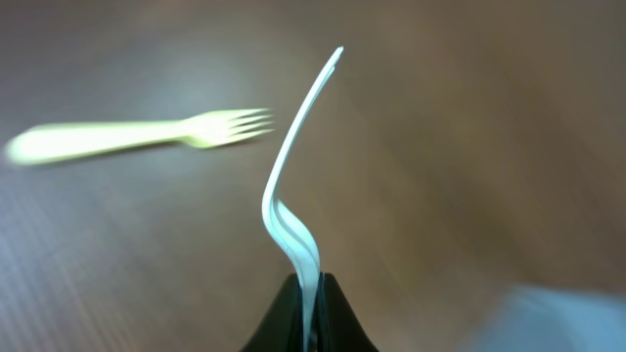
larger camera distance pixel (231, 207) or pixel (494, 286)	Pixel (494, 286)
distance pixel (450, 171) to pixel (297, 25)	19.1cm
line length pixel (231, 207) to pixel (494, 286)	24.5cm
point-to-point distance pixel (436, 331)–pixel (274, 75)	25.4cm
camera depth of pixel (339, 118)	27.3cm
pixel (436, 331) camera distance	26.5cm
